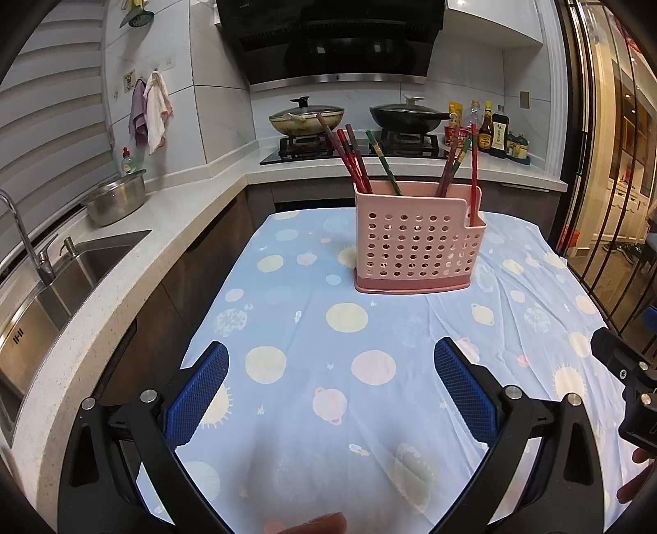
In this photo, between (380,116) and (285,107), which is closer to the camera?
(380,116)

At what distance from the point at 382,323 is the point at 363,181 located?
18.7 cm

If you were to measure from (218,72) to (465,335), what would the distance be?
1.147m

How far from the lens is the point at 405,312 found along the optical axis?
0.321 metres

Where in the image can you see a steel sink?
(49,287)

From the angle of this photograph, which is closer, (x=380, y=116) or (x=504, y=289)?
(x=504, y=289)

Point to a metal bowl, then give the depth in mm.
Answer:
(116,199), 566 mm

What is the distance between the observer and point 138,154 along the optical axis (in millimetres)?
692

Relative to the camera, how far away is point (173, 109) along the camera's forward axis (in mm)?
624

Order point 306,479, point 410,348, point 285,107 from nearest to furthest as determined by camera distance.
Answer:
point 306,479 → point 410,348 → point 285,107

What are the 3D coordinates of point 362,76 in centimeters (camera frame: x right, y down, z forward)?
(16.4, -92.5, 96.6)

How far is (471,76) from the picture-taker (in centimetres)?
92.3

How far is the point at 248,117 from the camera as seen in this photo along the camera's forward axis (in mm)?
1096

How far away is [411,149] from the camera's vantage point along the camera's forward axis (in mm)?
895

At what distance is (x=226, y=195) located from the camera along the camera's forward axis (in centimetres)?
64.8

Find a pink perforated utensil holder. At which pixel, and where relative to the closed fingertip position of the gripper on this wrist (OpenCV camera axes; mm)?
(417, 240), offset (112, -68, 175)

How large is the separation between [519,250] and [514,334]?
24.7 centimetres

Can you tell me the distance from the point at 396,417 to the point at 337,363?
90 mm

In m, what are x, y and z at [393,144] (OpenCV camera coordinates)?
(0.269, -0.505, 0.938)

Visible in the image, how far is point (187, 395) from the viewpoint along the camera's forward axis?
0.228ft
